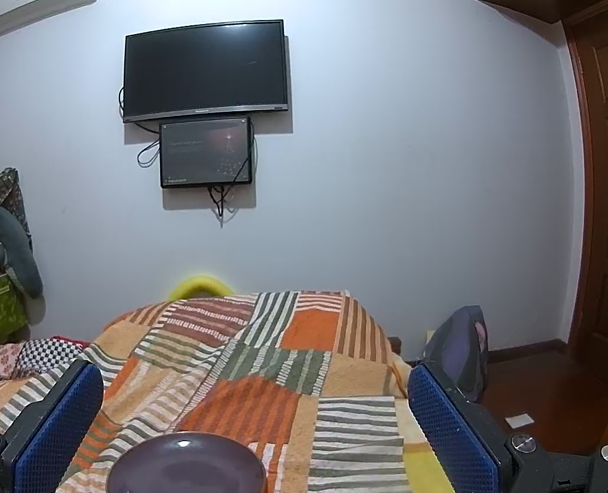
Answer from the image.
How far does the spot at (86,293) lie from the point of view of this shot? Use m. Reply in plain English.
The photo places the spot at (86,293) at a depth of 1.53 meters.

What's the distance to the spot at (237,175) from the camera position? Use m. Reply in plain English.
From the lens, the spot at (237,175) is about 1.45 meters away.

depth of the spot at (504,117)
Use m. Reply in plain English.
Relative to the camera, the spot at (504,117) sits at a depth of 1.60 meters.

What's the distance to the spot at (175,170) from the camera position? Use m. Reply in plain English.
In camera coordinates, the spot at (175,170) has a depth of 1.42 meters.

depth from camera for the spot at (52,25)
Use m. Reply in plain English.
The photo places the spot at (52,25) at a depth of 1.30 meters.

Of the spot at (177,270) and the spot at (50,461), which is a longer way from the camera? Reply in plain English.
Of the spot at (177,270) and the spot at (50,461), the one farther from the camera is the spot at (177,270).

